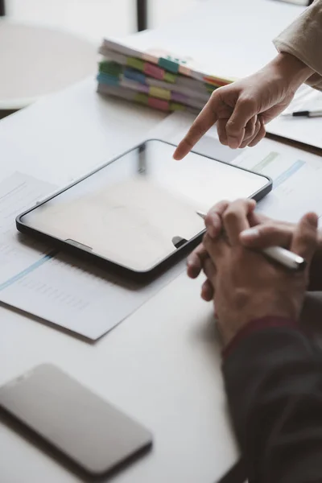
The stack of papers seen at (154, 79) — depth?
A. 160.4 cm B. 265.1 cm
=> A. 160.4 cm
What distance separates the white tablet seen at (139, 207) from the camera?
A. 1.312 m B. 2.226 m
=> A. 1.312 m
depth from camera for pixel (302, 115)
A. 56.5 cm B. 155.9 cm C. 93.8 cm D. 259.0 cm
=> B. 155.9 cm
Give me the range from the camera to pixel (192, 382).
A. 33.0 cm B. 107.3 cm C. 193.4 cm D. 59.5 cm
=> B. 107.3 cm
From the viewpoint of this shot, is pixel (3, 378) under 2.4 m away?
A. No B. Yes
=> B. Yes
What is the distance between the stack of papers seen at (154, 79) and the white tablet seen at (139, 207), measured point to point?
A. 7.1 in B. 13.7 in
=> B. 13.7 in
